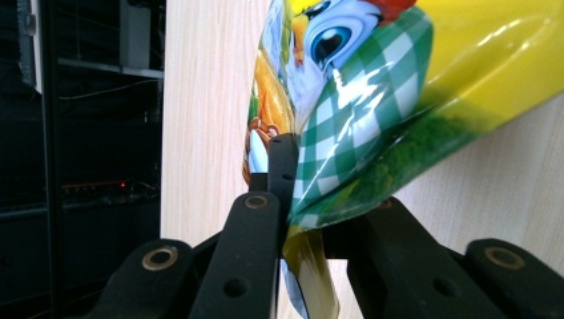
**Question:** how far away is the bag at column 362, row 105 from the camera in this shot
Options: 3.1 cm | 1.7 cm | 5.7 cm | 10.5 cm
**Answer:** 5.7 cm

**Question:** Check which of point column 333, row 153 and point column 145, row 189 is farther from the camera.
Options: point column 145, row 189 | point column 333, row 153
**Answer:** point column 145, row 189

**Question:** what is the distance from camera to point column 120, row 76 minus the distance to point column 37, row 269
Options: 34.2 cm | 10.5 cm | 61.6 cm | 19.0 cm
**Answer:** 34.2 cm

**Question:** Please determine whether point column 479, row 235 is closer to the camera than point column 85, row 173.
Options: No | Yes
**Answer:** Yes

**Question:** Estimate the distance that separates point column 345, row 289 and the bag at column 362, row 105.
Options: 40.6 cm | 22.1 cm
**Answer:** 22.1 cm

